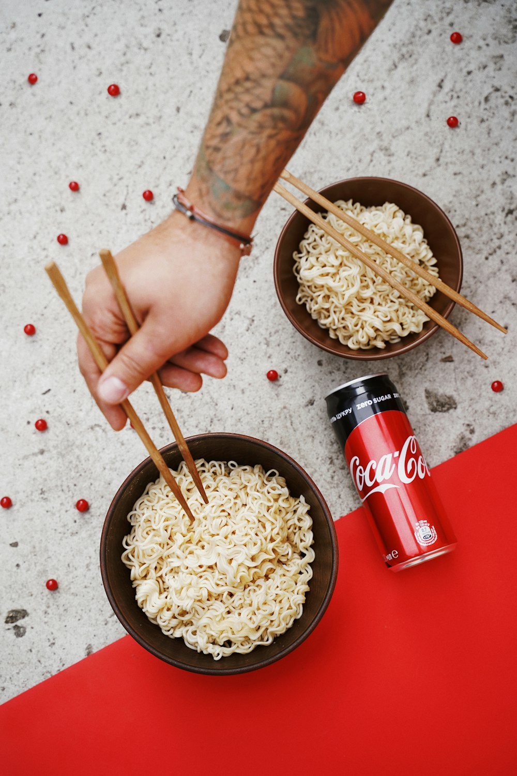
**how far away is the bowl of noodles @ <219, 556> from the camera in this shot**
Approx. 58.6 cm.

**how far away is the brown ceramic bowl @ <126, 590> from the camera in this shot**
Approx. 59.5 cm.

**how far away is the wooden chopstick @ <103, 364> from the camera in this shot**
Approx. 48.0 cm.

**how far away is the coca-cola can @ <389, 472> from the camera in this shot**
Approx. 61.1 cm.

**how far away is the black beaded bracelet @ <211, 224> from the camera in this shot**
Approx. 48.3 cm.

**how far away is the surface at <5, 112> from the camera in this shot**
Approx. 71.0 cm.

